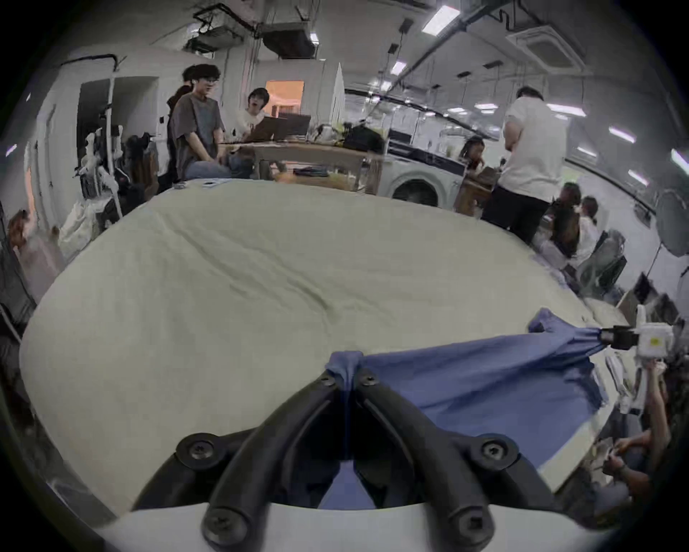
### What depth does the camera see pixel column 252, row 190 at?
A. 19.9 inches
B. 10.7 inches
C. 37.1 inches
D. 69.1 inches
C

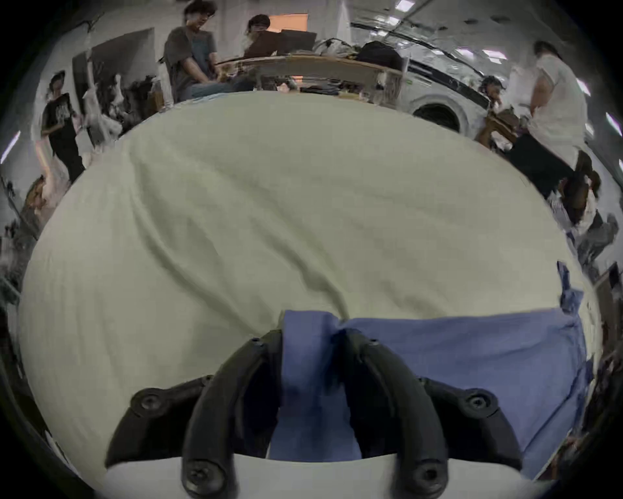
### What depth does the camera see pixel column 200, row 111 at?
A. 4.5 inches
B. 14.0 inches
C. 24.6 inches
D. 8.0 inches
B

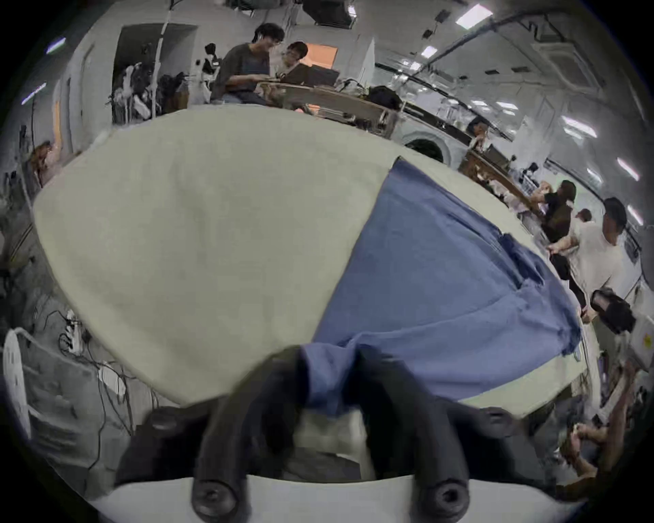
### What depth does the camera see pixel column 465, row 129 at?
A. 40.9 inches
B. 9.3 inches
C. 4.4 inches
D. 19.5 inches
A

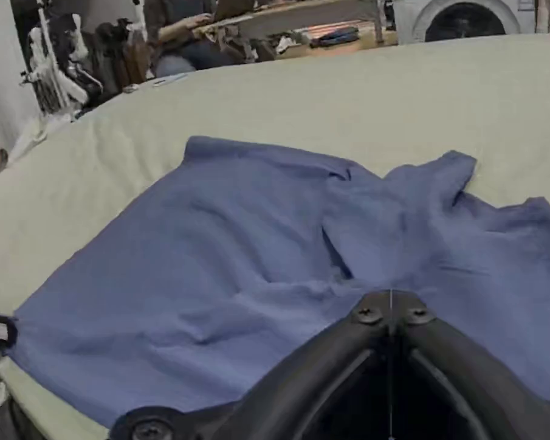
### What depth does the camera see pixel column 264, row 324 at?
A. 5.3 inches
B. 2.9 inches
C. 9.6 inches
C

